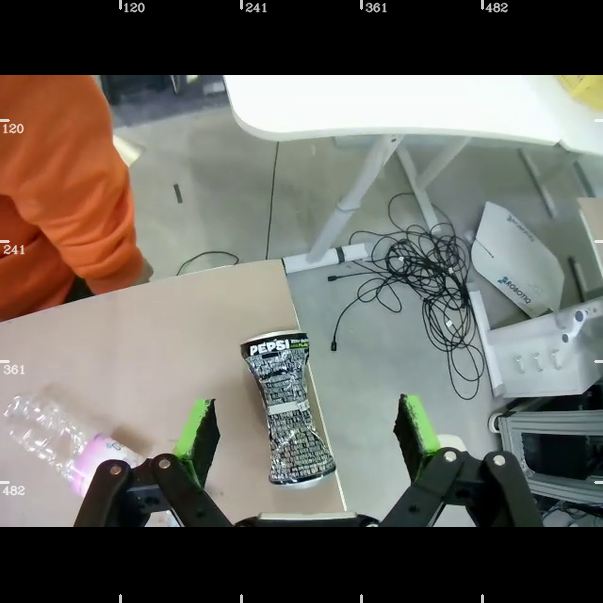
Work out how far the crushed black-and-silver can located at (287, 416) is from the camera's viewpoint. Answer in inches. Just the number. 9.0
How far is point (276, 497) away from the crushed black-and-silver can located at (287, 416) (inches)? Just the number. 3.4
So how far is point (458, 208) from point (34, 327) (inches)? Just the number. 64.5
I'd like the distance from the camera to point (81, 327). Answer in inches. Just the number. 9.9
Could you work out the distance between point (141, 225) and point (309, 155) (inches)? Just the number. 29.0
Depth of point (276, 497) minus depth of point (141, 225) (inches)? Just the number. -35.0
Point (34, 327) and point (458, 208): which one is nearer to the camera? point (34, 327)
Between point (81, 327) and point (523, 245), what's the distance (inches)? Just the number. 67.4
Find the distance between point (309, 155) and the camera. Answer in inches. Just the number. 52.6
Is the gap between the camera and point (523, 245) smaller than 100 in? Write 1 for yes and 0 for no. 1
